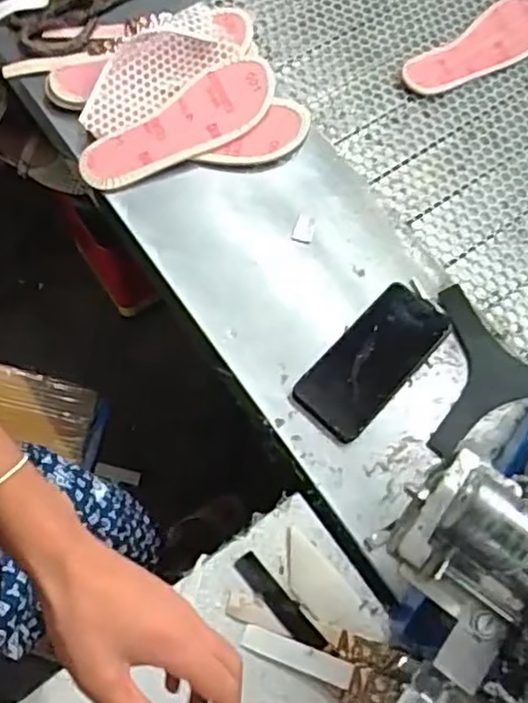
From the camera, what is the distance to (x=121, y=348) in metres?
1.42

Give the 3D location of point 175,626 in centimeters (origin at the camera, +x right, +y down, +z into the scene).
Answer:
(-5.0, 15.3, 37.2)

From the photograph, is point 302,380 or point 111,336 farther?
point 111,336

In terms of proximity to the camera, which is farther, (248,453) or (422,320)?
(248,453)

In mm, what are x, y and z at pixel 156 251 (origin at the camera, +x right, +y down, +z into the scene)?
(-112, -103, 676)

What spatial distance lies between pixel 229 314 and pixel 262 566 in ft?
0.81

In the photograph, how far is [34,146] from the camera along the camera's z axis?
1.09 meters

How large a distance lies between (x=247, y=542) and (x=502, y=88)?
2.053 ft

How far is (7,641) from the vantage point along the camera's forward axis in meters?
0.51

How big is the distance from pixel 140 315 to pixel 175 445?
0.29m

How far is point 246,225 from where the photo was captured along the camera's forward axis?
2.338 ft

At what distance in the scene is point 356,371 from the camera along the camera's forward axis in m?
0.66

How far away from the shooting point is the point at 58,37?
0.77 metres

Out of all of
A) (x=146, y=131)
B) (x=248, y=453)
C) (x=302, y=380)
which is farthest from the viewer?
(x=248, y=453)

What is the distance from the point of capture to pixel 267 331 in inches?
26.63

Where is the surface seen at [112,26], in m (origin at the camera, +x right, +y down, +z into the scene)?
(-0.182, -0.389, 0.776)

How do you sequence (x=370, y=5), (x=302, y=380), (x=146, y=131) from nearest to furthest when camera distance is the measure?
(x=302, y=380)
(x=146, y=131)
(x=370, y=5)

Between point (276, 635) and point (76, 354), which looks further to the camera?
point (76, 354)

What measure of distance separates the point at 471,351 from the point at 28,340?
1.05 m

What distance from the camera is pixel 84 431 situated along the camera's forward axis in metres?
0.86

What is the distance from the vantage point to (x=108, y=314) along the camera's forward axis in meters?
1.42

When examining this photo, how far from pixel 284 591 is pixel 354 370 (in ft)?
0.71

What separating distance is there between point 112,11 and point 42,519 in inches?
25.95
